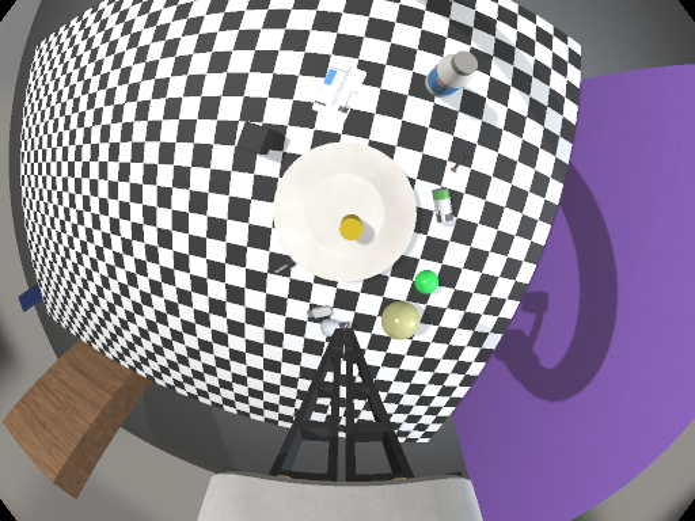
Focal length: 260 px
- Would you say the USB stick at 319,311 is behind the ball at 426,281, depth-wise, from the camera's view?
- yep
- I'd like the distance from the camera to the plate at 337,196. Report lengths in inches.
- 15.3 in
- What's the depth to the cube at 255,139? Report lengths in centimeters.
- 32.5 cm
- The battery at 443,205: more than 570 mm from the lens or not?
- nope
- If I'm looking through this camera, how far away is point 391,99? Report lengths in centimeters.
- 33.3 cm
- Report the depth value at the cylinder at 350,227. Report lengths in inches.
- 14.7 in
